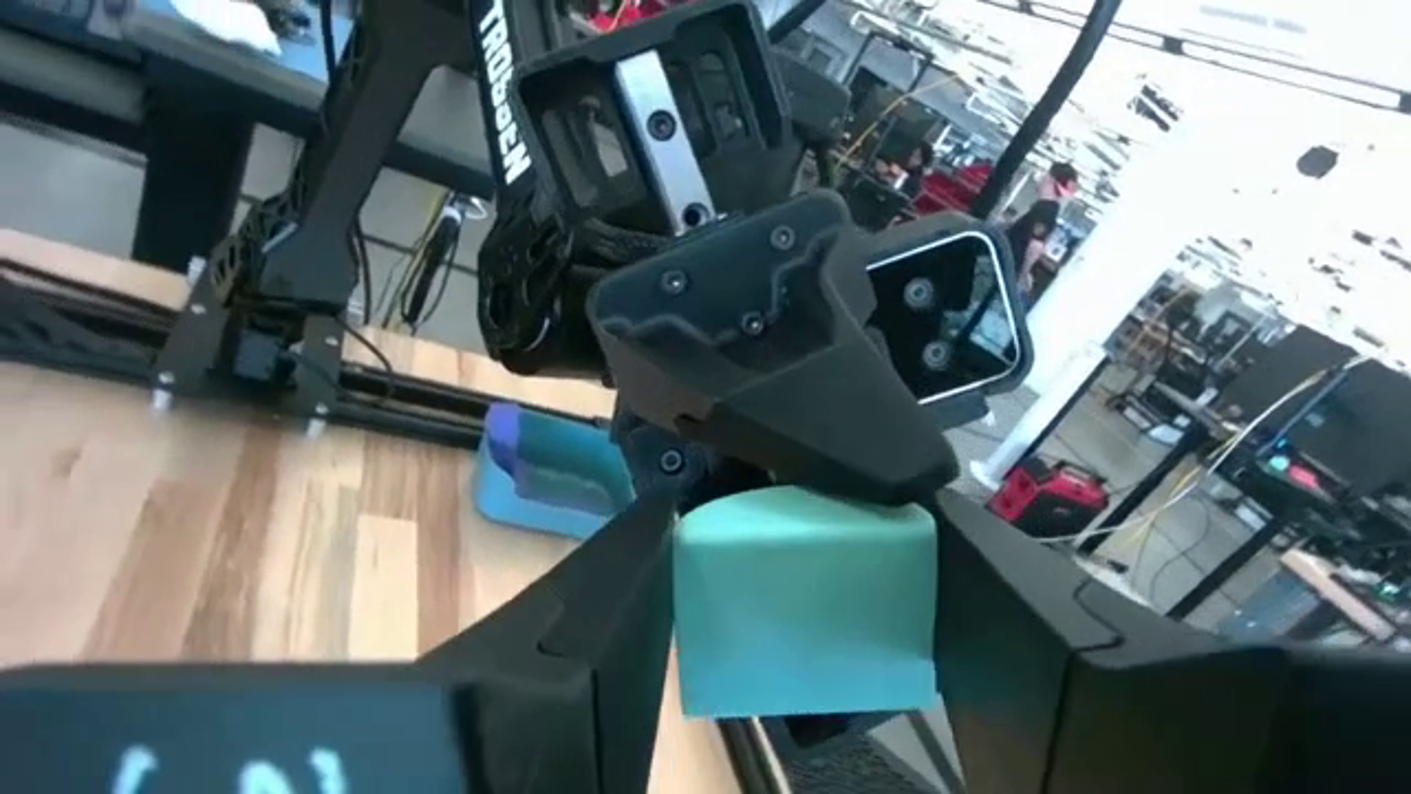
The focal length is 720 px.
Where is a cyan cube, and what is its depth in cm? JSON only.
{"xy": [805, 565], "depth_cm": 9.8}
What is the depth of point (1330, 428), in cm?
321.3
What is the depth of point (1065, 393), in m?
4.59
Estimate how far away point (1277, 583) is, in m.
2.91
